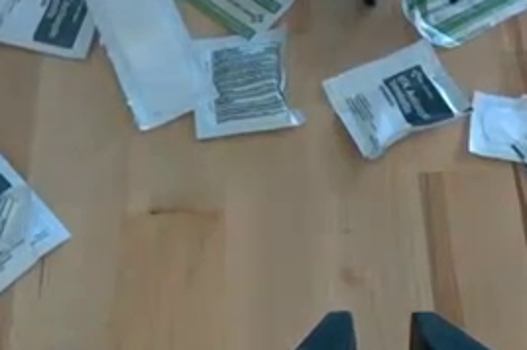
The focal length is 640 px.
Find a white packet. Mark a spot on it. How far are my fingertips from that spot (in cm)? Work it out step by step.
Where the fingertips would meet: pixel (396, 348), depth: about 10.9 cm
White packet: pixel (398, 97), depth: about 30.4 cm
Forward = object depth - fingertip depth = 30.4 - 10.9 = 19.5 cm
Right of the fingertips: about 2.0 cm
Down from the fingertips: about -8.6 cm
Straight-line distance = sqrt(forward^2 + right^2 + down^2) = sqrt(19.5^2 + 2.0^2 + (-8.6)^2) = 21.4 cm
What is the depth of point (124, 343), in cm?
26.3
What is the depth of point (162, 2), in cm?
32.1
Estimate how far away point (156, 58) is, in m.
0.31
